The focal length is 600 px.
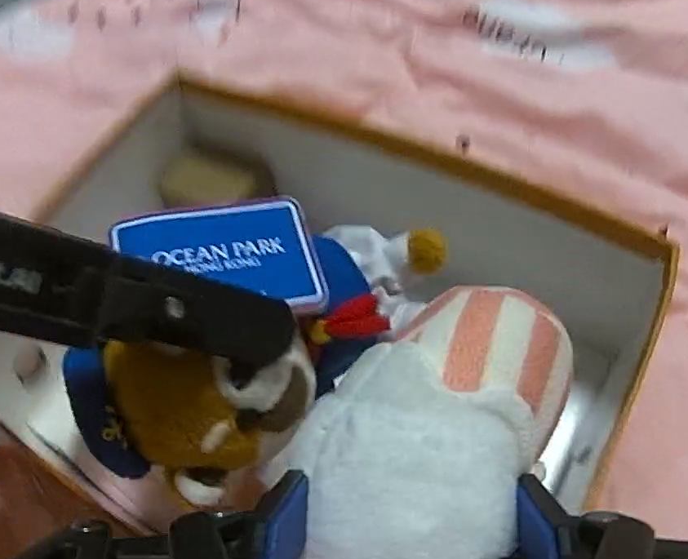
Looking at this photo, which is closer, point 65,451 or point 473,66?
point 65,451

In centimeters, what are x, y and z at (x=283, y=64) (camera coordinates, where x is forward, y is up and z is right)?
(46.8, 17.2, -5.1)

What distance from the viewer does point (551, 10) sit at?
20.45 inches

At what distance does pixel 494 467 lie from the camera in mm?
133

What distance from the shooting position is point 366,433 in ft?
0.462

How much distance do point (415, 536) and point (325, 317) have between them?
0.289 feet

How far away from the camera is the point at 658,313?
0.774 feet

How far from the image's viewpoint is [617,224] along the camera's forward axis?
257mm

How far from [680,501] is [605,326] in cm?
10.6

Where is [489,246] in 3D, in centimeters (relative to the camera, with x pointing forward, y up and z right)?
(32.4, 1.8, 7.8)

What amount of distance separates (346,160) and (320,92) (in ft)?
0.478

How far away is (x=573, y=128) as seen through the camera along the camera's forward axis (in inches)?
17.59

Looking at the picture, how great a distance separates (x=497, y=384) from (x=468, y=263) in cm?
20.4

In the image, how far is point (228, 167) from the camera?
0.378 meters

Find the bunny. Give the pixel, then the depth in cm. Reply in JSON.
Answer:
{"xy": [423, 487], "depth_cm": 12.8}

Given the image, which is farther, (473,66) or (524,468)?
(473,66)

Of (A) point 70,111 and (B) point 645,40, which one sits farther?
(B) point 645,40

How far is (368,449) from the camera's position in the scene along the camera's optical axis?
138 millimetres
